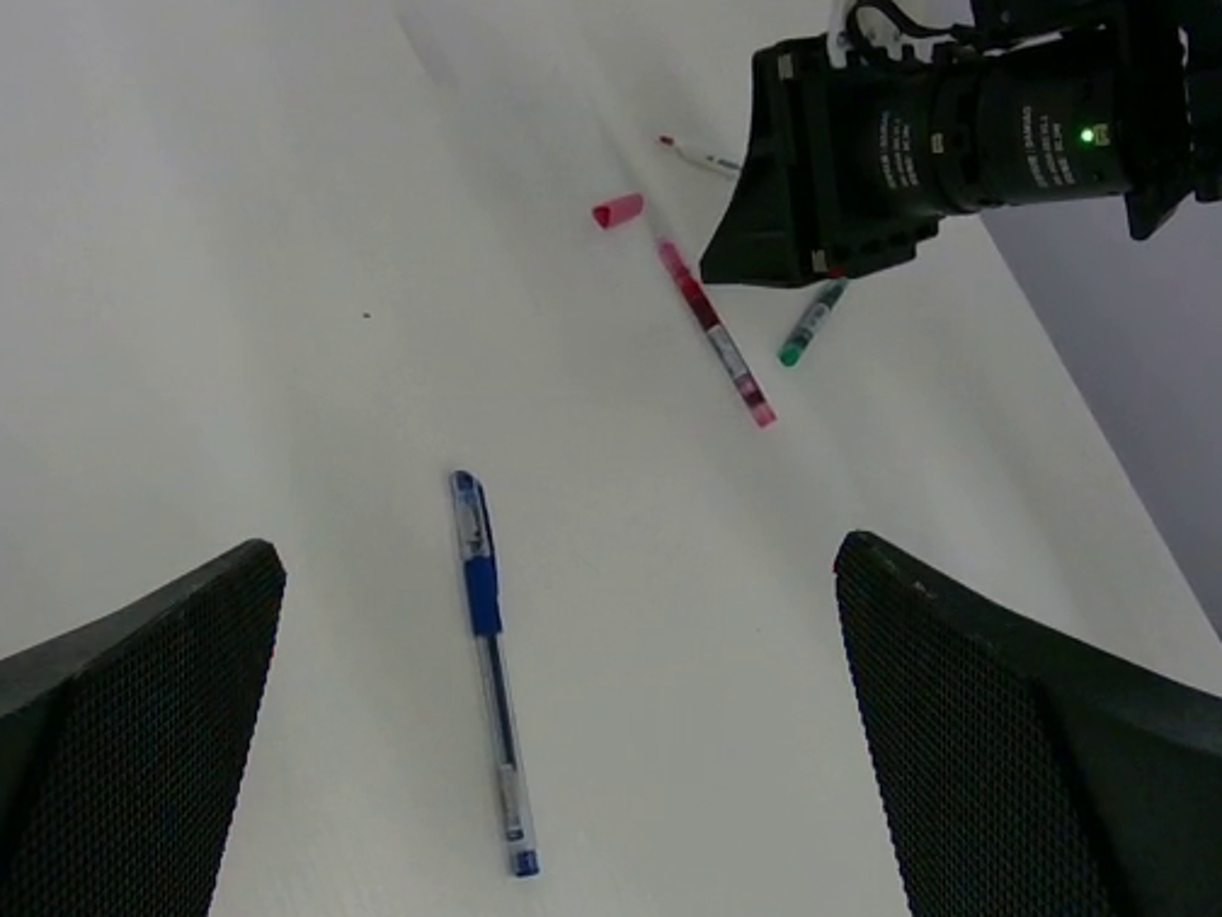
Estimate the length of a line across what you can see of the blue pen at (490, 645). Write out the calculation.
Real size: about 14.8 cm
Edge pixels: (466, 475), (523, 876)
Size in the image = sqrt((523 - 466)^2 + (876 - 475)^2) = 405 px
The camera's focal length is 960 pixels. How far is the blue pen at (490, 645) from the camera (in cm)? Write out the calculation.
Distance = focal length * real size / size in the image = 960 * 14.8 / 405 = 35.1 cm
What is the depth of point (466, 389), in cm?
40.3
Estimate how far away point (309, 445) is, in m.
0.353
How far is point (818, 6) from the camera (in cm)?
76.5
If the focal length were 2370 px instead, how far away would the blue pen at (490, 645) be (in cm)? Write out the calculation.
Distance = focal length * real size / size in the image = 2370 * 14.8 / 405 = 86.6 cm
